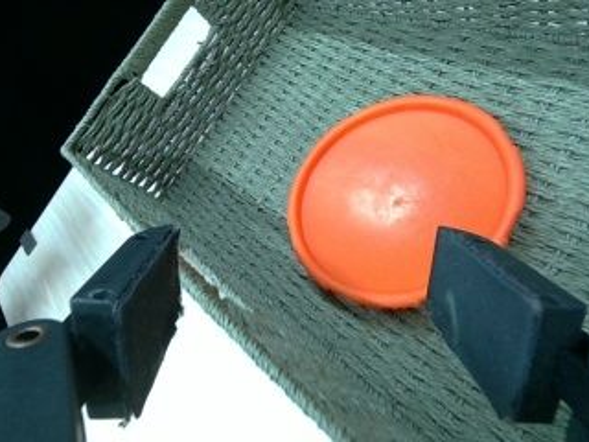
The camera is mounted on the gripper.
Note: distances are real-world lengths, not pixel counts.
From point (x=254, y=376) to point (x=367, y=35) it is 29.7 cm.
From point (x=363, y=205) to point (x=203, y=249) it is 14.9 cm.
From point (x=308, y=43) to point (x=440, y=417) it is 33.0 cm.
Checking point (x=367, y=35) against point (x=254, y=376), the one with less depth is point (x=254, y=376).
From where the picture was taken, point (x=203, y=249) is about 34.8 cm away.
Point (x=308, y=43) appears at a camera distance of 38.8 cm.
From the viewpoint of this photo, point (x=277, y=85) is 38.8 cm away.
